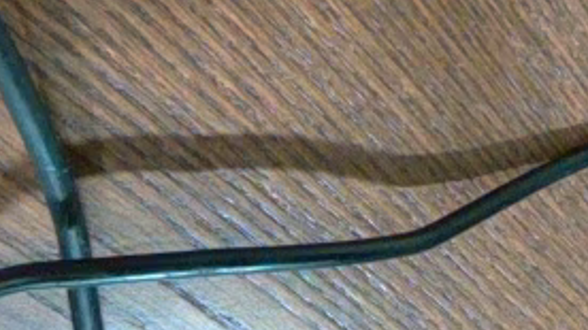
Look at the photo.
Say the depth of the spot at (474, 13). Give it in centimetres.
10.6 cm.
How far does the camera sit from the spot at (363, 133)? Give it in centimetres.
Approximately 10.6 cm.
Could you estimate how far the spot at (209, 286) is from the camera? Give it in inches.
Somewhere near 4.1 in.
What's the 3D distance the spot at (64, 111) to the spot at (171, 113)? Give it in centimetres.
They're about 1.4 cm apart.
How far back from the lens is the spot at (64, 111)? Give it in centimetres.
I'd say 9.0 cm.
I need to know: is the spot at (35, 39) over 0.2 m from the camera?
no
